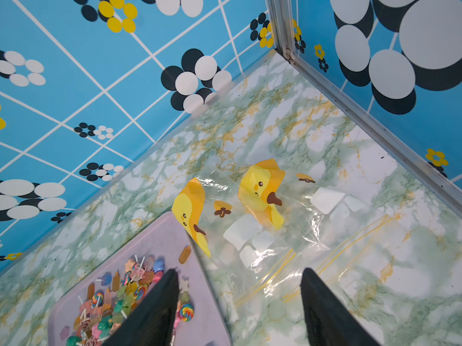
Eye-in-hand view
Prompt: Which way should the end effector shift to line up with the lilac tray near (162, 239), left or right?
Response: left

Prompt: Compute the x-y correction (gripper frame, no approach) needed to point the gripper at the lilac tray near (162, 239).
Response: left by 5.8 inches and down by 8.2 inches

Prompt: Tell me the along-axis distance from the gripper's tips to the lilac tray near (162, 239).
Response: roughly 9.0 inches

